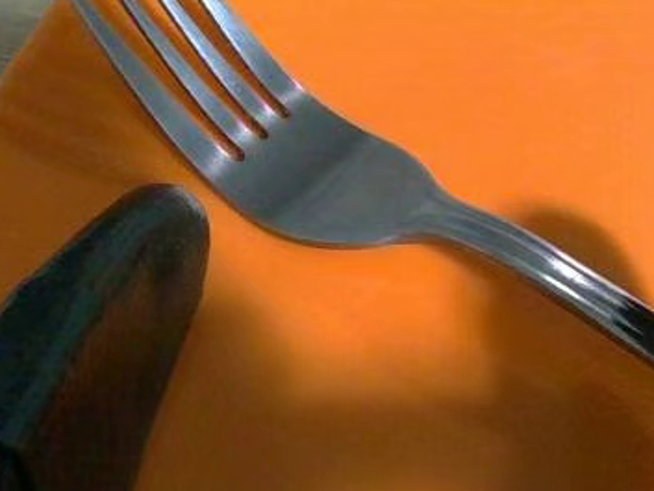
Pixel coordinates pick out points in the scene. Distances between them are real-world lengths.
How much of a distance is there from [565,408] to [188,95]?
0.077 m

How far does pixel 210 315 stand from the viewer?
10.7 centimetres

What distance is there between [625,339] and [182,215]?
0.062m

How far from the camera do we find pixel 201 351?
10.4 centimetres

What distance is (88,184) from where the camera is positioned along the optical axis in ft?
0.378

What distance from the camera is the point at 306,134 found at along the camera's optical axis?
0.399ft

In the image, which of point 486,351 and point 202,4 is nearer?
point 486,351

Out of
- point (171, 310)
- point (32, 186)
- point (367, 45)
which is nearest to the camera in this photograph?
point (171, 310)

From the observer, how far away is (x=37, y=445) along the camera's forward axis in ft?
0.209

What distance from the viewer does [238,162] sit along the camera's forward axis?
120 mm

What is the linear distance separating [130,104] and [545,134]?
2.77 inches

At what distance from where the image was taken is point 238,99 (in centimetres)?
12.4

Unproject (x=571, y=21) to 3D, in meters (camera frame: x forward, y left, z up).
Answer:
(0.142, -0.048, 0.044)

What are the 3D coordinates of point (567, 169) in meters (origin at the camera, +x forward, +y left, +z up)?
(0.124, -0.041, 0.013)

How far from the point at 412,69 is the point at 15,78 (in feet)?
0.219

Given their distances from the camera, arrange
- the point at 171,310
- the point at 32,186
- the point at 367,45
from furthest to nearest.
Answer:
the point at 367,45, the point at 32,186, the point at 171,310

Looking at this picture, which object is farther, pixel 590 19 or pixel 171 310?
pixel 590 19

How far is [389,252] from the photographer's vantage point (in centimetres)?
11.3

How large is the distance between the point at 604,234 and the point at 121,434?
0.078 meters

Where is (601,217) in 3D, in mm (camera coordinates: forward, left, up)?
(119, -44, 4)

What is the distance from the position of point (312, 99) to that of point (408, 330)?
0.139 feet

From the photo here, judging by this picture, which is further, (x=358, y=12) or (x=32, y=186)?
(x=358, y=12)

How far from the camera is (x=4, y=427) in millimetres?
62
